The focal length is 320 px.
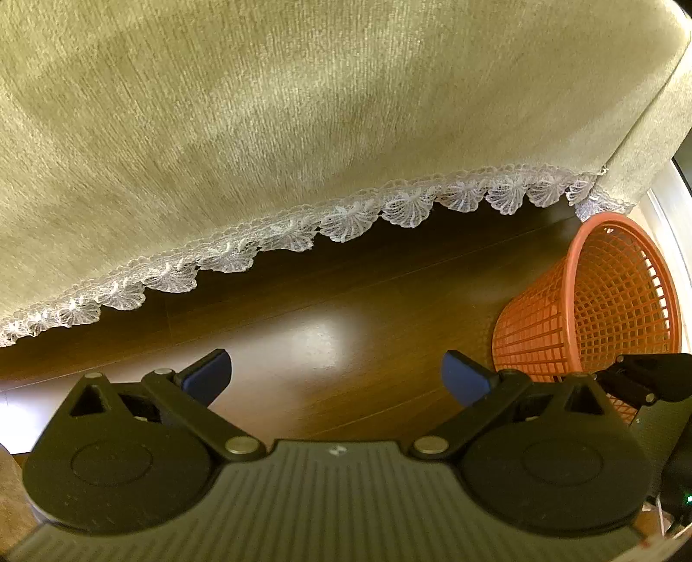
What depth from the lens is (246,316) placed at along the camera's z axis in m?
0.329

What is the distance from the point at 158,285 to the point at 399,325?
23.5 cm

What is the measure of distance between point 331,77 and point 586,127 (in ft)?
0.690

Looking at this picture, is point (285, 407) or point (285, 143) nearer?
point (285, 143)

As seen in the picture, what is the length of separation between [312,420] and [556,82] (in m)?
0.350

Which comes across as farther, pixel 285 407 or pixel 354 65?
pixel 285 407

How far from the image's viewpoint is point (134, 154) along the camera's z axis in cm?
11.8

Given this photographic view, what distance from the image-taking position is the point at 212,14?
7.6 cm

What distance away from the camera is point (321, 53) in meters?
0.105

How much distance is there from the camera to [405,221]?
26.3 cm

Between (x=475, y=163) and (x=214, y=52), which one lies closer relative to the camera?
(x=214, y=52)

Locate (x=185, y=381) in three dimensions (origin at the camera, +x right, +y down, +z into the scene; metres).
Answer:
(-0.049, 0.035, 0.094)

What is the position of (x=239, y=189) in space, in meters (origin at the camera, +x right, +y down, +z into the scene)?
(-0.053, -0.046, 0.172)

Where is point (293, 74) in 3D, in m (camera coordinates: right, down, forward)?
(-0.017, -0.079, 0.112)

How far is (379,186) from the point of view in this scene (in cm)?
21.4

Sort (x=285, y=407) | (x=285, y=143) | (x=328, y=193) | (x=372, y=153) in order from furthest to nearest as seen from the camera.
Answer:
(x=285, y=407) → (x=328, y=193) → (x=372, y=153) → (x=285, y=143)

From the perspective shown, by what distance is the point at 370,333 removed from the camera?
32.9 cm

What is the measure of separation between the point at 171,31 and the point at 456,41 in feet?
0.372

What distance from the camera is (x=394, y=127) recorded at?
15.6 cm

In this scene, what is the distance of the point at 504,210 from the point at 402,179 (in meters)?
0.122

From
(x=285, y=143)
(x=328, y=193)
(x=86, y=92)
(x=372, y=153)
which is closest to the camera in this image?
(x=86, y=92)

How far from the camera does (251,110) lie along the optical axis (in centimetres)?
12.1

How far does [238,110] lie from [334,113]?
0.142ft
